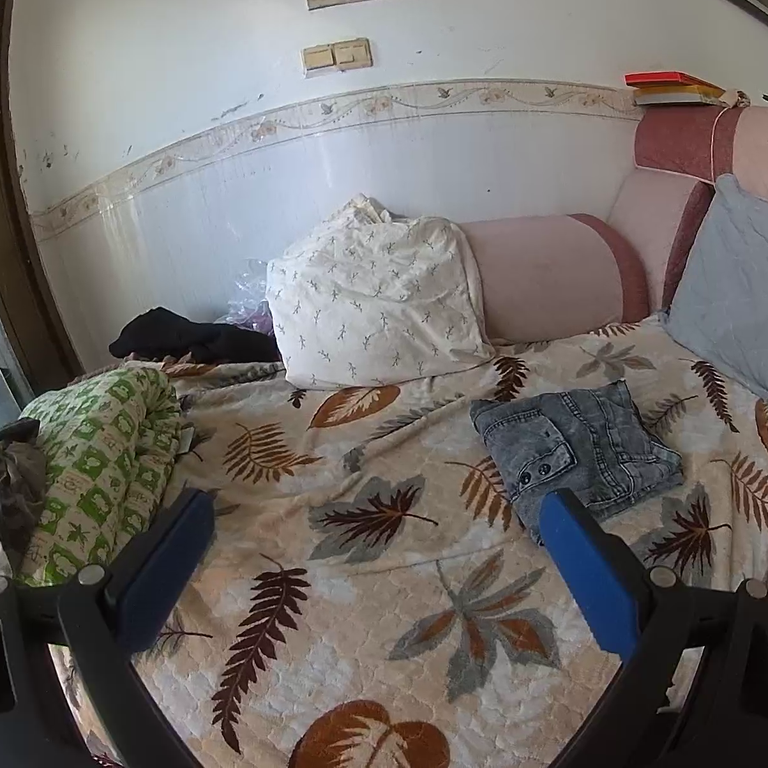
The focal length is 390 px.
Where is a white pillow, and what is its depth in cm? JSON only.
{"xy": [375, 299], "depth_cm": 66.6}
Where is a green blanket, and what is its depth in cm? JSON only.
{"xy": [110, 432], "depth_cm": 40.5}
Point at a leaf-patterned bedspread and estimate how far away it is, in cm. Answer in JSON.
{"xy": [372, 610], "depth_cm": 32.4}
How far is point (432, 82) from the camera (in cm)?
75.5
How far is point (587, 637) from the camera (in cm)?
25.2
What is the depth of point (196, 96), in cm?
74.6
